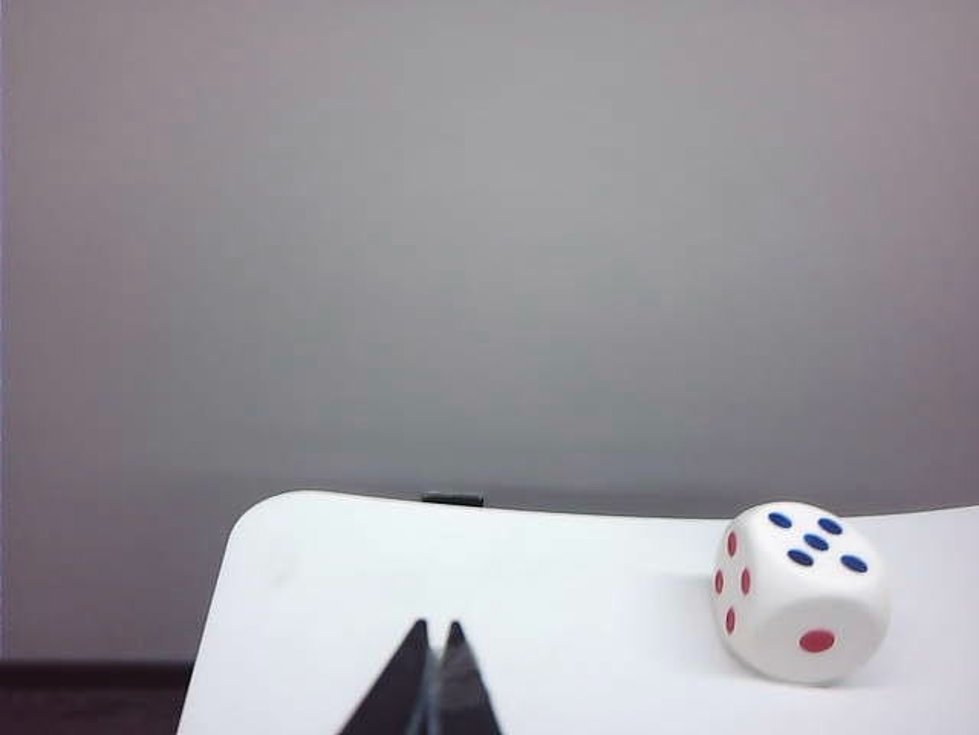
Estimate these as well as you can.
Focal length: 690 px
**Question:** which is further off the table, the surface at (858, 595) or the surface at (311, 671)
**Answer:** the surface at (858, 595)

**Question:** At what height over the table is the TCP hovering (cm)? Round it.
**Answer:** 28 cm

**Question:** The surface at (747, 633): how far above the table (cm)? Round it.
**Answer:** 3 cm

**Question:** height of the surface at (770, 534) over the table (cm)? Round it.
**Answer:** 8 cm

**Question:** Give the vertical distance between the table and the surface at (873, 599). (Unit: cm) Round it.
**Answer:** 8 cm

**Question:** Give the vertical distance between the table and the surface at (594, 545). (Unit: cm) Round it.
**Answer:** 0 cm

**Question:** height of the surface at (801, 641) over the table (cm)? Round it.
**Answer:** 4 cm

